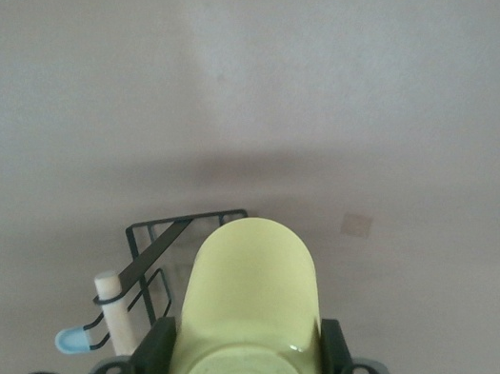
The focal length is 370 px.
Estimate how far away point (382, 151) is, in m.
0.365
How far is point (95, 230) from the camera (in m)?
0.404
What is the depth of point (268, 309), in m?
0.137
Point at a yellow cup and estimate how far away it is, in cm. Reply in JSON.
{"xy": [246, 372], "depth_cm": 12.4}
